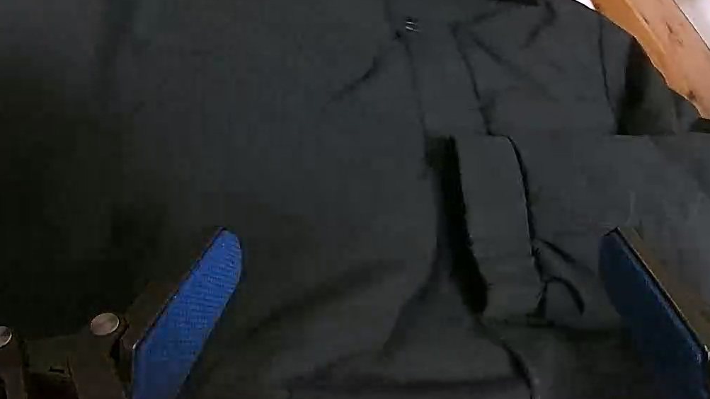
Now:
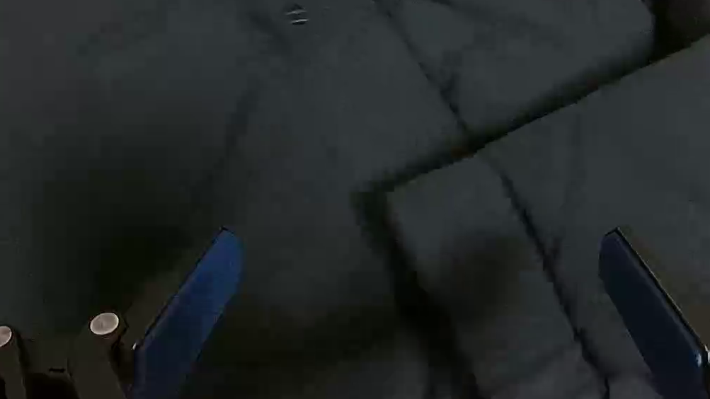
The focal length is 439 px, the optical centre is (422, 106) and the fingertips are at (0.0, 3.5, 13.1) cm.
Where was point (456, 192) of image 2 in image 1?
[491, 150]
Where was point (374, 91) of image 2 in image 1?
[448, 88]
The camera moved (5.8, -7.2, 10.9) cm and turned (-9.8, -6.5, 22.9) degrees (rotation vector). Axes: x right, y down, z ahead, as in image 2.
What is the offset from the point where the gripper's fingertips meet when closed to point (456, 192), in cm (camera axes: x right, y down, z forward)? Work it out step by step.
Match in image 1: (491, 150)
Lens distortion: small
With the camera's turn undone = (491, 150) rotated by (9.8, 6.5, -22.9) degrees = (539, 36)
Shift in y = 36 - 192 = -156 px
Pixels from centre = 36 - 106 = -70 px
Depth = (focal length * move down - pixels from centre * move ahead) / shift = (439 * (-7.2) - (-70) * 10.9) / (-156) = (-3160.8 - (-763)) / (-156) = -2397.8 / (-156) = 15.4 cm
Right of the camera = (x - centre x) * depth / focal length = (456 - 422) * 15.4 / 439 = 1.2 cm
Down from the camera = (y - centre y) * depth / focal length = (192 - 106) * 15.4 / 439 = 3.0 cm
Offset = (right, down, depth) - fingertips = (1.2, 3.0, 15.4) - (0.0, 3.5, 13.1) = (1.2, -0.5, 2.3) cm
Between the fingers? no
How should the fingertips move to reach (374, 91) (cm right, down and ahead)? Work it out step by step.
Match in image 1: (448, 88)
Lens distortion: small
With the camera's turn undone = (448, 88) rotated by (9.8, 6.5, -22.9) degrees = (474, -6)
Shift in x = 474 - 374 = 100 px
Pixels from centre = 474 - 422 = 52 px
Depth = (focal length * move right - pixels from centre * move ahead) / shift = (439 * 5.8 - 52 * 10.9) / 100 = (2546.2 - 566.8) / 100 = 1979.4 / 100 = 19.8 cm
Right of the camera = (x - centre x) * depth / focal length = (374 - 422) * 19.8 / 439 = -2.2 cm
Down from the camera = (y - centre y) * depth / focal length = (91 - 106) * 19.8 / 439 = -0.7 cm
Offset = (right, down, depth) - fingertips = (-2.2, -0.7, 19.8) - (0.0, 3.5, 13.1) = (-2.2, -4.2, 6.7) cm
Between the fingers? no
